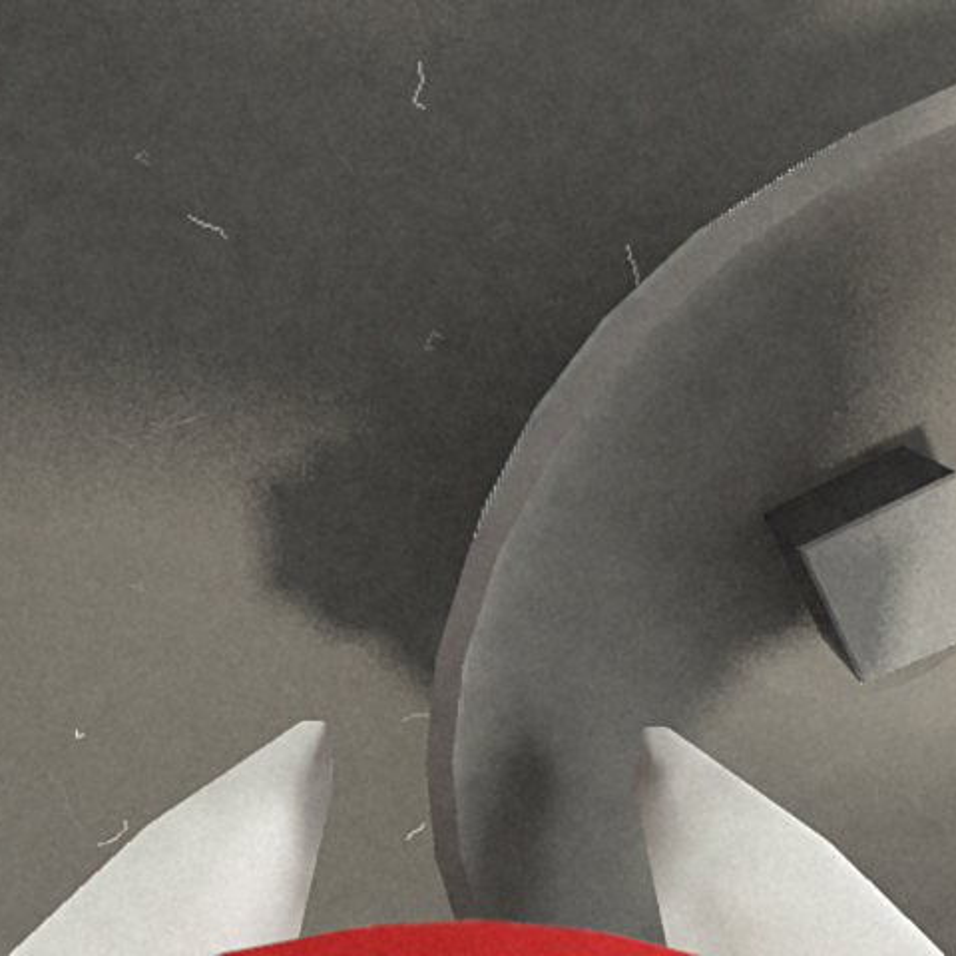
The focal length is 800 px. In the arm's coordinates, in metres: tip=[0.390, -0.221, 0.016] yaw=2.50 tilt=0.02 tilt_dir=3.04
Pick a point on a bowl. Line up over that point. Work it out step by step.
Bowl: at (702, 594)
Where the gripper would land: (480, 637)
Error right in the image ≈ 0.042 m
Error up in the image ≈ 0.011 m
Image right, in the arm's axes = (cos(yaw), sin(yaw)) = (cos(2.50), sin(2.50)) = (-0.801, 0.598)
Image up, in the arm's axes = (-sin(yaw), cos(yaw)) = (-0.598, -0.801)
Move = error right × image right + error up × image up = 0.042 × (-0.801, 0.598) + 0.011 × (-0.598, -0.801) = (-0.040, 0.016) m
Target = tip + move = (0.390, -0.221) + (-0.040, 0.016) = (0.350, -0.205) m
Length of the move = √((-0.040)² + 0.016²) = 0.043 m
Lined up before moving (within 0.02 m)? 0.043 ≥ 0.02, so no
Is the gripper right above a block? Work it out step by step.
Block: at (889, 562)
Where the gripper would land: (480, 637)
Error right in the image ≈ 0.066 m
Error up in the image ≈ 0.025 m
Image right, in the arm's axes = (cos(yaw), sin(yaw)) = (cos(2.50), sin(2.50)) = (-0.801, 0.598)
Image up, in the arm's axes = (-sin(yaw), cos(yaw)) = (-0.598, -0.801)
Move = error right × image right + error up × image up = 0.066 × (-0.801, 0.598) + 0.025 × (-0.598, -0.801) = (-0.068, 0.019) m
Target = tip + move = (0.390, -0.221) + (-0.068, 0.019) = (0.322, -0.202) m
Length of the move = √((-0.068)² + 0.019²) = 0.071 m
Lined up (within 0.02 m)? 0.071 ≥ 0.02, so no
